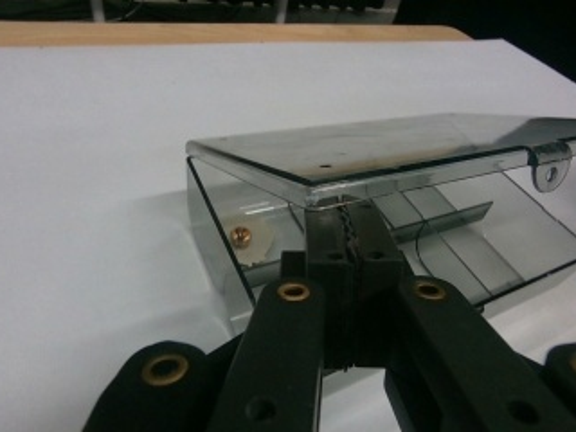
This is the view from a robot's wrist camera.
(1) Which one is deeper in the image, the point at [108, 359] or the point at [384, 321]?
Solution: The point at [108, 359], it's more distant.
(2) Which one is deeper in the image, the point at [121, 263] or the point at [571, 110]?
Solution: The point at [571, 110], it's more distant.
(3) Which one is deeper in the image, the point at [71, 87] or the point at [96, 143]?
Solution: The point at [71, 87], it's more distant.
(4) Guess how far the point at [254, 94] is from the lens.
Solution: 332mm.
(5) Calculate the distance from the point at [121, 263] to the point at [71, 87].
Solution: approx 171mm
